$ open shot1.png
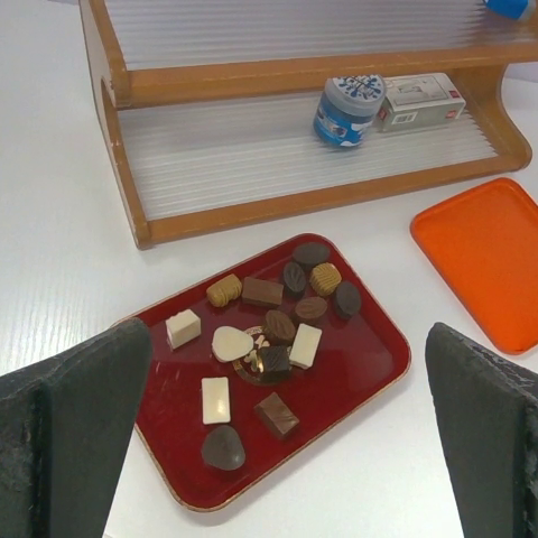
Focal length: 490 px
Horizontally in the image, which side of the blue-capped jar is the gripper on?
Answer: Left
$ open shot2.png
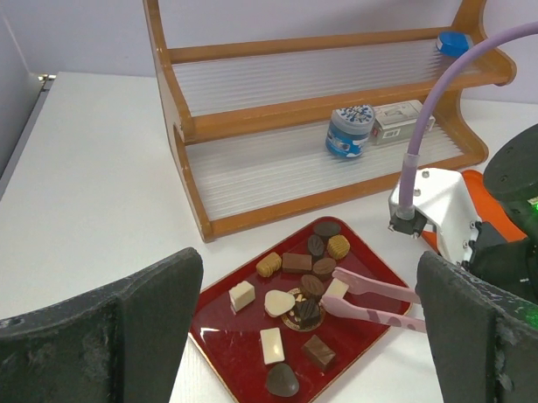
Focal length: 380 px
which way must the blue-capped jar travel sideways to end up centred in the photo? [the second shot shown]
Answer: Left
